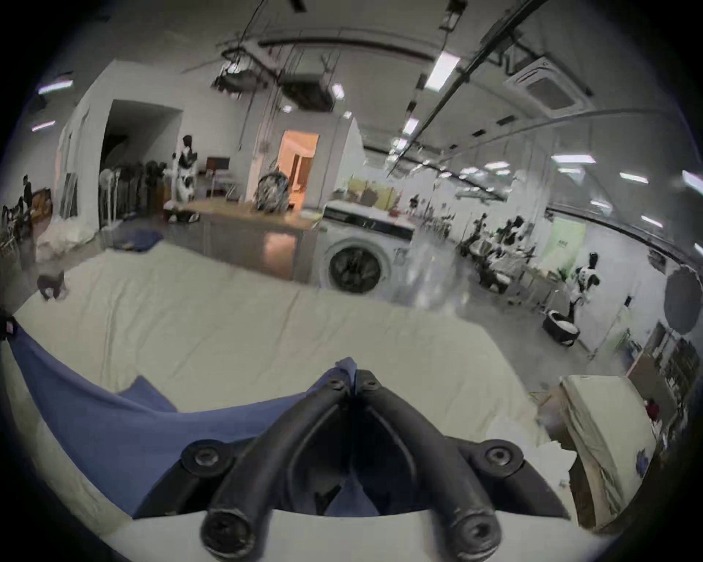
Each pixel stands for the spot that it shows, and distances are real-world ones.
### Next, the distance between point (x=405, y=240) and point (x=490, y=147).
7.6 m

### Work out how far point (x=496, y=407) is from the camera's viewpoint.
The depth is 0.4 m.

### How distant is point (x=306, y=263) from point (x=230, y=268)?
Roughly 0.6 m.

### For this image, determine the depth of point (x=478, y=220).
I'd estimate 5.6 m.

